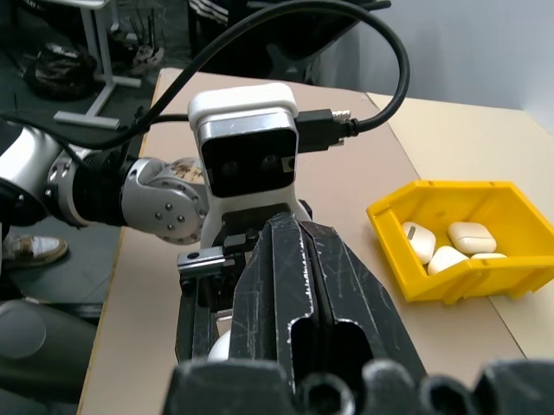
**Which of the spot at pixel column 215, row 373 or the bin at column 428, row 208 is the shorter distance from the camera?**
the spot at pixel column 215, row 373

**Tell me how far it is between the spot at pixel column 78, row 193 and the bin at column 428, row 208.**
roughly 35.6cm

**Depth of the spot at pixel column 78, row 193 from the viewer?**
roughly 25.4cm

**Depth-wise, the spot at pixel column 505, row 233 or the spot at pixel column 110, row 220: which comes first?**
the spot at pixel column 110, row 220

**How far back from the lens is the spot at pixel column 38, row 249?**
roughly 108.5cm

**Does the spot at pixel column 93, row 219 fall at a range of less than 10cm from the camera? Reply YES or NO.**
NO

**How distant is the spot at pixel column 38, row 249 from the spot at pixel column 215, row 373?**
roughly 128.8cm

**Not the pixel distance, the real one: how far is the spot at pixel column 505, row 233 from the spot at pixel column 110, row 220?**
roughly 42.8cm

